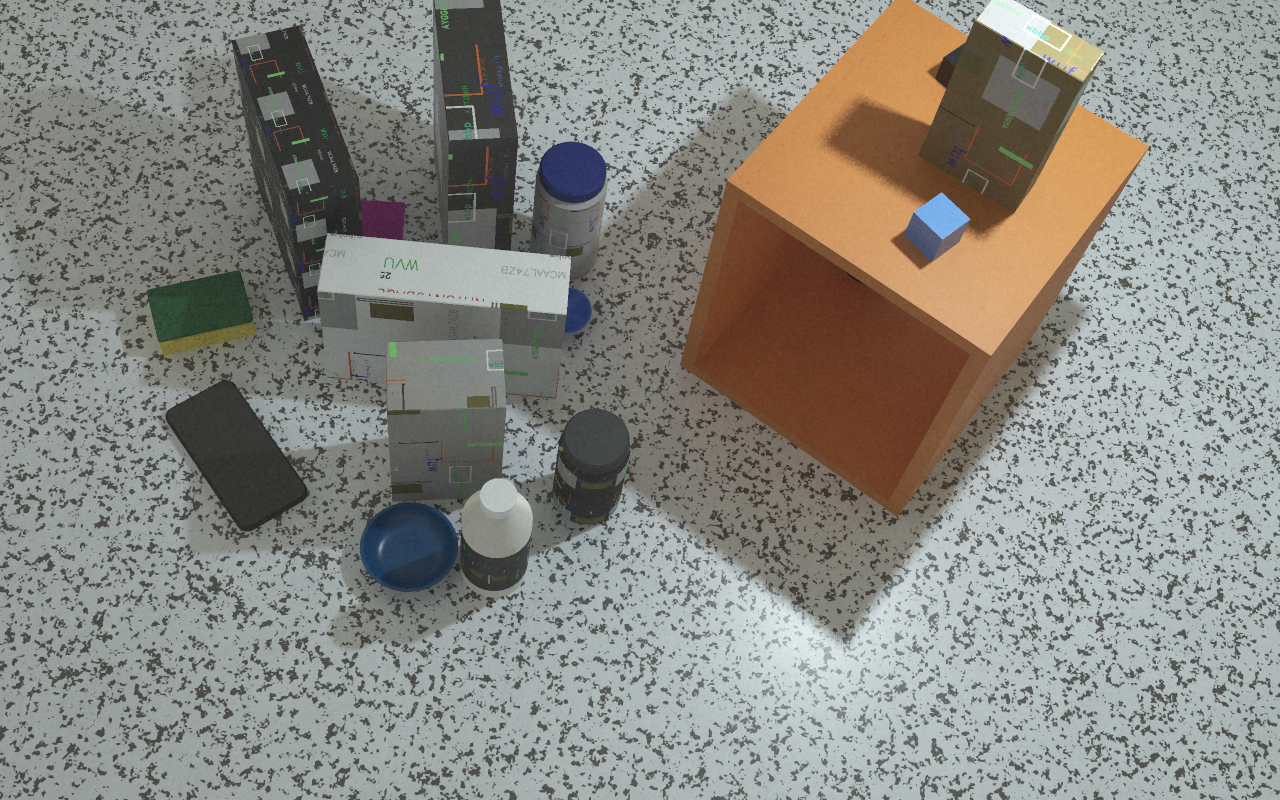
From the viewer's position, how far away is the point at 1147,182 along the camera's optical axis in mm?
1735

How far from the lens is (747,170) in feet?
4.32

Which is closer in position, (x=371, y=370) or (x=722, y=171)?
(x=371, y=370)

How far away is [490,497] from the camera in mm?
1321

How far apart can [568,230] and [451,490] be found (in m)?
0.26

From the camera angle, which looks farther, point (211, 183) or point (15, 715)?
point (211, 183)

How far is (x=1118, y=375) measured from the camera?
5.299ft

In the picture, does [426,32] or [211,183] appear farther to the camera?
[426,32]

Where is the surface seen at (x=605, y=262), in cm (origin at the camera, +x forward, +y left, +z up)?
(161.5, 3.4, 13.4)

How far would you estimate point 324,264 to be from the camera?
4.598 feet

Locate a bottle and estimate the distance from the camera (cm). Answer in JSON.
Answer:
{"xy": [495, 539], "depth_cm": 134.1}

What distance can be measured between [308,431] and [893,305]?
57.2 cm

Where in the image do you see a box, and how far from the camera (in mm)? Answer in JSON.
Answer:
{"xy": [1008, 101], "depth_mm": 1239}

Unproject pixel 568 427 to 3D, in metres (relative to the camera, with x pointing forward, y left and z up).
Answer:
(1.392, 0.060, -0.023)

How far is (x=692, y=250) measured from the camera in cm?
163.2

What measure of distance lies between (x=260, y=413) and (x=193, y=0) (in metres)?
0.49

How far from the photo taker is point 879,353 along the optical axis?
158.1 centimetres

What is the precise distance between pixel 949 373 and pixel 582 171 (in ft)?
1.32

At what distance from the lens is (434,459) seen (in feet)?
4.61
